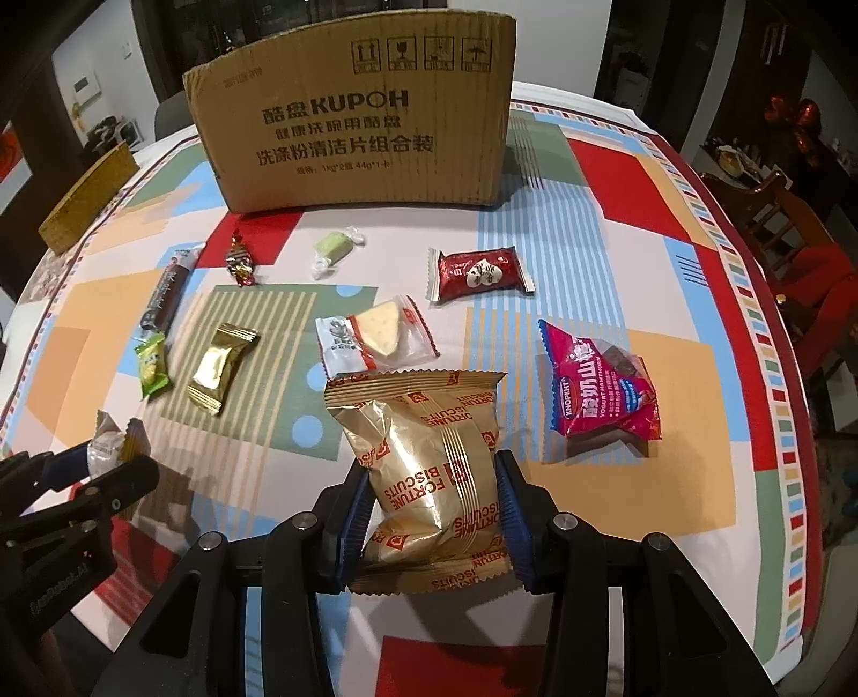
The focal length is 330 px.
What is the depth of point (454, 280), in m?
0.184
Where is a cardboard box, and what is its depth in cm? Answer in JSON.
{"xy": [385, 105], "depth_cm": 15.8}
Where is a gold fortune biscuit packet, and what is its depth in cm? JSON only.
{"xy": [421, 429], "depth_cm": 9.6}
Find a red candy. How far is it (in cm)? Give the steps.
Location: (460, 274)
Edges: (429, 275), (528, 274)
Span in pixels = √((528 - 429)² + (275 - 274)²) = 99 px
Physical span ≈ 6.0 cm
Depth = focal length × physical span / span in pixels = 330 × 6.0 / 99 = 20.0 cm
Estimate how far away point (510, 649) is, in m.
0.107
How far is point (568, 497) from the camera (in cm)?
14.2
